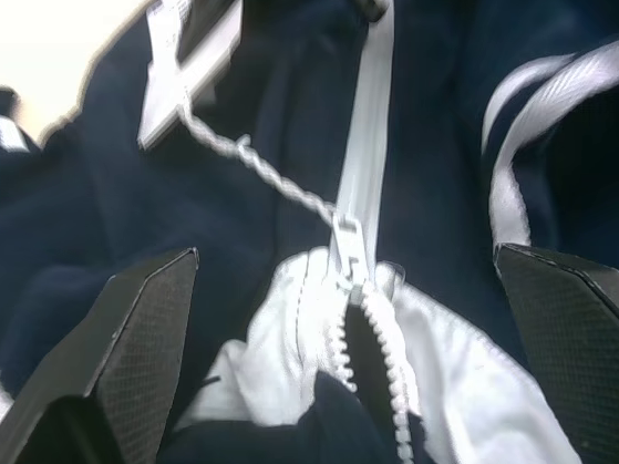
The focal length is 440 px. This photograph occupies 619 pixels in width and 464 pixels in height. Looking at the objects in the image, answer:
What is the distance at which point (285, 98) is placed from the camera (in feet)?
0.621

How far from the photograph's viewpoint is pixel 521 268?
0.093 metres

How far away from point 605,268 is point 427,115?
4.87 inches

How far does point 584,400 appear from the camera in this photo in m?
0.073

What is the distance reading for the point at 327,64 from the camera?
19.7cm

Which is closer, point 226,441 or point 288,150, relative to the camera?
point 226,441

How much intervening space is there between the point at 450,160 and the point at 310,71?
7.4 centimetres

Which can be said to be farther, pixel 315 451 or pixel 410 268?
pixel 410 268

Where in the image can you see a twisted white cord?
(265, 173)

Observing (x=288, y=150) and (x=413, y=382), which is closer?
(x=413, y=382)

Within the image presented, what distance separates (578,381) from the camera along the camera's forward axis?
0.075 meters

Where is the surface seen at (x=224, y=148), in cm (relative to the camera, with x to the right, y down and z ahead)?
(-3.6, -3.5, 18.1)

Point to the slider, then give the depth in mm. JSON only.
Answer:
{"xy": [348, 245], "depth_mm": 154}

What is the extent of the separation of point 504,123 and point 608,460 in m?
0.098

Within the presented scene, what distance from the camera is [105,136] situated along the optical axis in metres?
0.190

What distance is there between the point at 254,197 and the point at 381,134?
0.059 m

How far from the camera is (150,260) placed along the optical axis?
0.085 metres

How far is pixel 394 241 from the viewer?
0.521ft

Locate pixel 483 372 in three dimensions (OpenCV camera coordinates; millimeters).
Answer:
(49, 40, 124)
